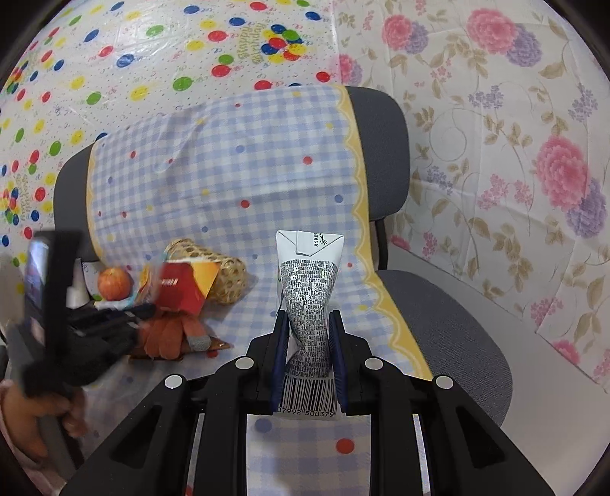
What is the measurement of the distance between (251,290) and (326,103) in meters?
0.357

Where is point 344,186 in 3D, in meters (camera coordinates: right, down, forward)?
(0.062, -0.125, 0.383)

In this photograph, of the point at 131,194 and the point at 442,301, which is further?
the point at 131,194

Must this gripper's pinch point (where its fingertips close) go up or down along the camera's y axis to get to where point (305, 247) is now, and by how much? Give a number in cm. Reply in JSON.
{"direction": "up", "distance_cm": 4.4}

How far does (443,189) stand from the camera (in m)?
0.416

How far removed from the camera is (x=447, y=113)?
335 mm

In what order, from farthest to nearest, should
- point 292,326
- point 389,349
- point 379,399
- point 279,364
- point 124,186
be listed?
point 124,186 → point 389,349 → point 292,326 → point 279,364 → point 379,399

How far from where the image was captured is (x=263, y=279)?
16.09 inches

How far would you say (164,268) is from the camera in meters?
0.295

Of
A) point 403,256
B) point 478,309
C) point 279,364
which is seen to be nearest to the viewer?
point 279,364

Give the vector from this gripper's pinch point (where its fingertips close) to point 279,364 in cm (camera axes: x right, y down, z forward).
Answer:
(-1.2, 0.3, -4.7)

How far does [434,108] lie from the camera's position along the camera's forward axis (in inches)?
14.14

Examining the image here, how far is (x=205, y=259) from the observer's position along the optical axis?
12.24 inches

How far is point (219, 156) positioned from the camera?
35.5 cm

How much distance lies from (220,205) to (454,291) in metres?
0.506

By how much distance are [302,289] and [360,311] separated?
0.216 metres

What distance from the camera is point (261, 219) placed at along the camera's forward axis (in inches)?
15.58

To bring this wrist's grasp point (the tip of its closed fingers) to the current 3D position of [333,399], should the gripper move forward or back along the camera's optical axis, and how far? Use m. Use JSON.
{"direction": "back", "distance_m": 0.034}

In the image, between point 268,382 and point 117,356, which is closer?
point 268,382

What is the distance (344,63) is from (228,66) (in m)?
0.351

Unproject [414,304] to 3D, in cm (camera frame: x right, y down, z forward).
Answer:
(14.9, 6.2, 30.1)

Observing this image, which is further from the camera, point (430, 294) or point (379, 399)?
point (430, 294)

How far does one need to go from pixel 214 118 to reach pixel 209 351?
0.378 m

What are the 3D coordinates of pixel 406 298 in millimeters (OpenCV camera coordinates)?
(144, 56, 316)

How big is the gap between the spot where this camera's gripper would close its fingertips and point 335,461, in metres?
0.124

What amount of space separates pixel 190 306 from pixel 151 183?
0.248 metres

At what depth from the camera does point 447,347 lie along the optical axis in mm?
221
